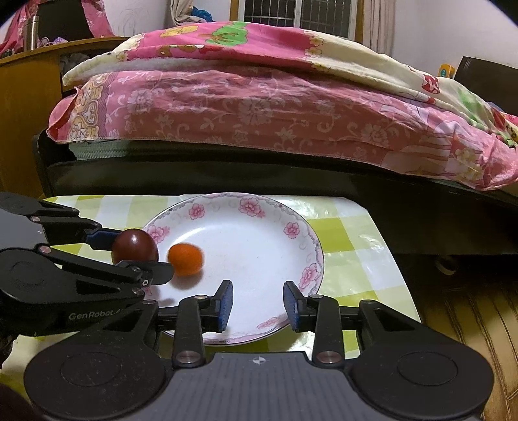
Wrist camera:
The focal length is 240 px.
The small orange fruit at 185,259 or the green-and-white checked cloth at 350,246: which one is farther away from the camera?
My answer is the green-and-white checked cloth.

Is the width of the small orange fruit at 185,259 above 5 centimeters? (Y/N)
N.

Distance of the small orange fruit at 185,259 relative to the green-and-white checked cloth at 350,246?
~18.0 centimeters

